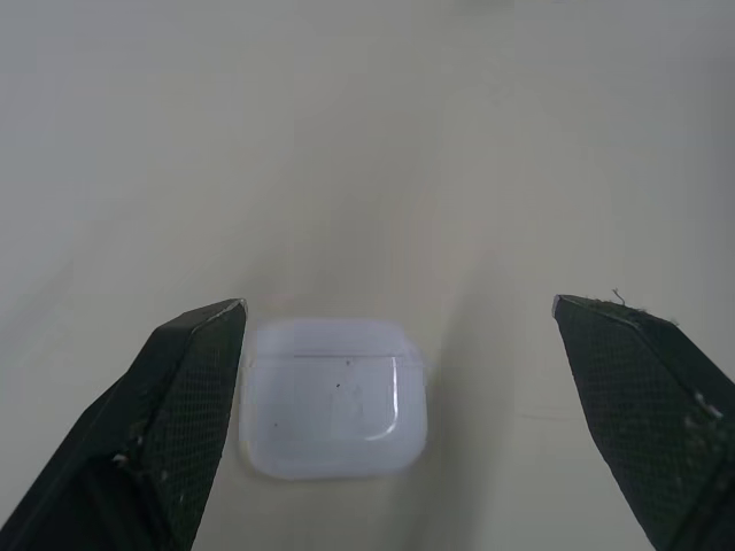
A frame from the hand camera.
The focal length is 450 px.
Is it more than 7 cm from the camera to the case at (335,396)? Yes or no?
Yes
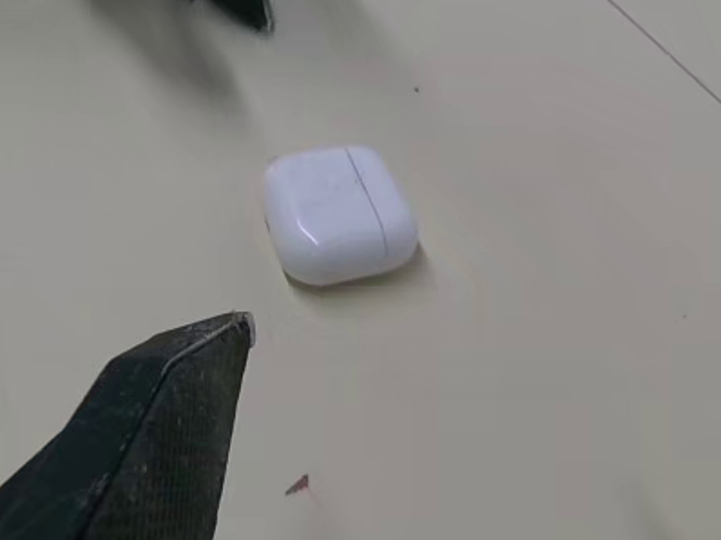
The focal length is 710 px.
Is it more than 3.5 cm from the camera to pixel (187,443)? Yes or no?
Yes
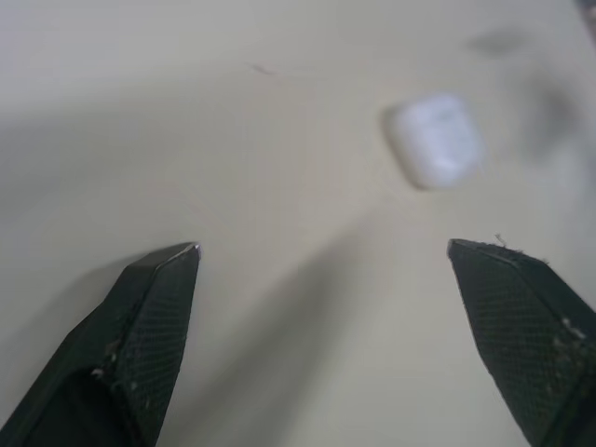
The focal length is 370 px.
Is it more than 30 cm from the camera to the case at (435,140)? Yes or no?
No
